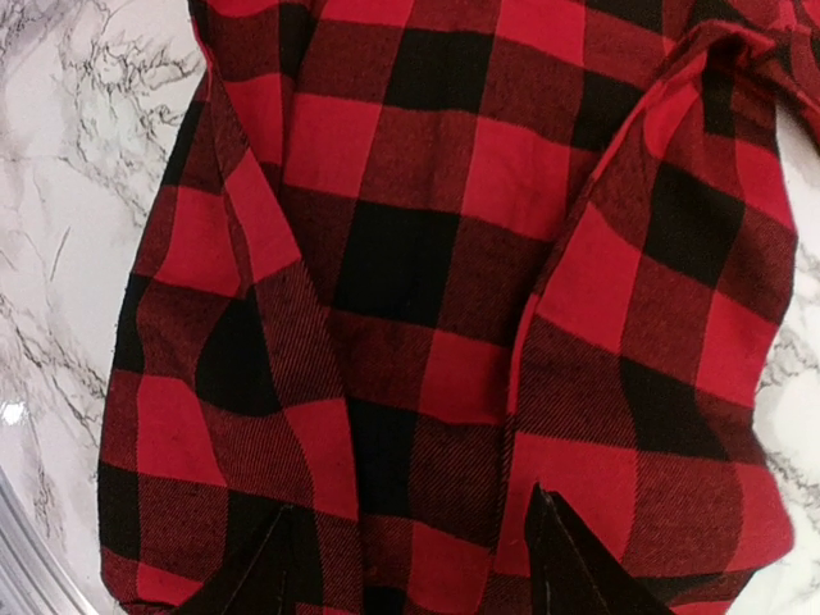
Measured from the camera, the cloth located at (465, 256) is fifteen centimetres away.
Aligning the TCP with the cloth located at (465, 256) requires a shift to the right.
